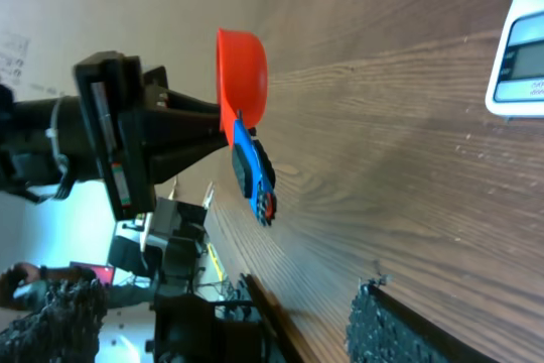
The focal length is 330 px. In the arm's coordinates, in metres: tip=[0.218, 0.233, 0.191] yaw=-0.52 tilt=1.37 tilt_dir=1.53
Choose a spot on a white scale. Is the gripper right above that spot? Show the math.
White scale: pixel (522, 87)
Where the gripper would land: right of the picture
Offset right in the picture: about 0.042 m (measured parallel to the ground, though from here the point appears left of the landing spot)
Offset up in the picture: about 0.146 m
Picture right, in the arm's axes = (cos(yaw), sin(yaw)) = (cos(-0.52), sin(-0.52)) = (0.868, -0.497)
Picture up, in the arm's axes = (-sin(yaw), cos(yaw)) = (0.497, 0.868)
Move = offset right * picture right + offset up * picture up = 0.042 * (0.868, -0.497) + 0.146 * (0.497, 0.868) = (0.109, 0.106) m
Goal = tip + move = (0.218, 0.233) + (0.109, 0.106) = (0.327, 0.339) m
Length of the move = sqrt(0.109^2 + 0.106^2) = 0.152 m
Lined up (within 0.02 m)? 0.152 >= 0.02, so no
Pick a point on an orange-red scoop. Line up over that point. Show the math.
Orange-red scoop: pixel (242, 70)
Where the gripper would land: right of the picture
Offset right in the picture: about -0.011 m
Offset up in the picture: about 0.131 m
Picture right, in the arm's axes = (cos(yaw), sin(yaw)) = (cos(-0.52), sin(-0.52)) = (0.868, -0.497)
Picture up, in the arm's axes = (-sin(yaw), cos(yaw)) = (0.497, 0.868)
Move = offset right * picture right + offset up * picture up = -0.011 * (0.868, -0.497) + 0.131 * (0.497, 0.868) = (0.056, 0.119) m
Goal = tip + move = (0.218, 0.233) + (0.056, 0.119) = (0.274, 0.352) m
Length of the move = sqrt(0.056^2 + 0.119^2) = 0.132 m
Lined up before the move (within 0.02 m)? 0.132 >= 0.02, so no
